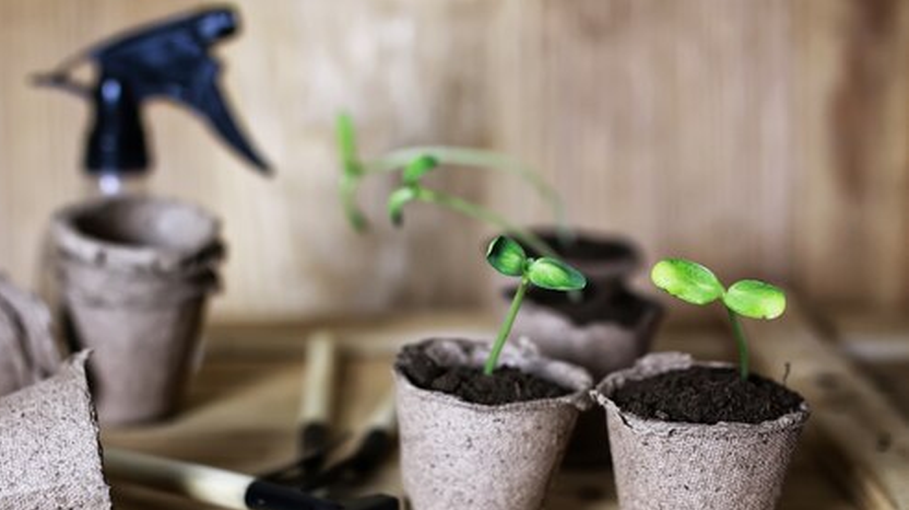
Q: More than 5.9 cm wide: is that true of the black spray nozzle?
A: yes
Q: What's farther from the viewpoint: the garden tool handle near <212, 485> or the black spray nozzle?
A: the black spray nozzle
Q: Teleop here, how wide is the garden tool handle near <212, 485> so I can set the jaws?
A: 1.5 cm
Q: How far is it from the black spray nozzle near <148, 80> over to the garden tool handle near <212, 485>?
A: 23.6 cm
